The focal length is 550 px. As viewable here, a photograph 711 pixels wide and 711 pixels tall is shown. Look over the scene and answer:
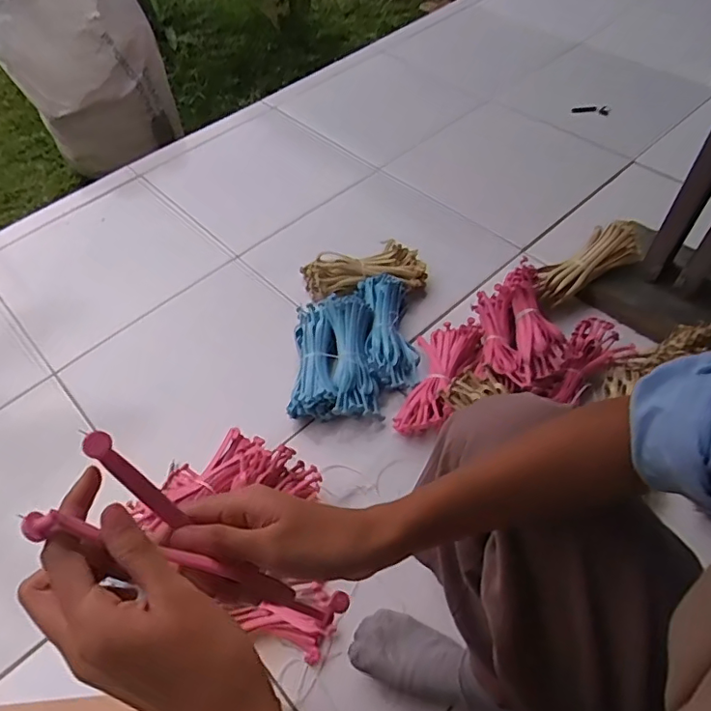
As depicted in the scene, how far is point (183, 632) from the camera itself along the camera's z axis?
23.1 cm

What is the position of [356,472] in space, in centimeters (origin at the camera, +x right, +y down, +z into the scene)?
(0.2, 16.6, 77.2)

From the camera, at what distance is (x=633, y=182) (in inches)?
45.24

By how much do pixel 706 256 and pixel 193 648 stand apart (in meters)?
0.905

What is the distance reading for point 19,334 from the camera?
1014mm

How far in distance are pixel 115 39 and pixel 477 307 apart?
3.643 feet

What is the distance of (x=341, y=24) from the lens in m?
2.109

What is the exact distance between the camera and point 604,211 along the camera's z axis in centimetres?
122.9

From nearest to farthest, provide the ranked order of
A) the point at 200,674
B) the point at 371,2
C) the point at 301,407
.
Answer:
the point at 200,674, the point at 301,407, the point at 371,2

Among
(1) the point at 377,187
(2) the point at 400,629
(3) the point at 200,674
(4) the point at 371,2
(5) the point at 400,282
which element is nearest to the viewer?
(3) the point at 200,674

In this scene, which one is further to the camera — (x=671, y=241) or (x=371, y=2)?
(x=371, y=2)

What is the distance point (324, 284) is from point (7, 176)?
1.346 metres

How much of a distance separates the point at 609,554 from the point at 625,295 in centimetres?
62.0

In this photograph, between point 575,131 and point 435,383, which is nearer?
point 435,383

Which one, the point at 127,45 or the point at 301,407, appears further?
the point at 127,45

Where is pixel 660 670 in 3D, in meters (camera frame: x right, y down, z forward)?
(0.219, 0.226, 0.392)

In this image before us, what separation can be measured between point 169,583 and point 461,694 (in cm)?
46.5

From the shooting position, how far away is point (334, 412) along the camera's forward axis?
810 millimetres

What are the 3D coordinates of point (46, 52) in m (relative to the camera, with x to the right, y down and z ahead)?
(-0.697, -0.684, 1.235)

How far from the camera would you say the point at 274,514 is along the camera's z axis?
11.55 inches

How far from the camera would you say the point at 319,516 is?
298 millimetres

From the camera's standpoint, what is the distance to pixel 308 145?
1.481m

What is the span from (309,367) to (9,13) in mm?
1140
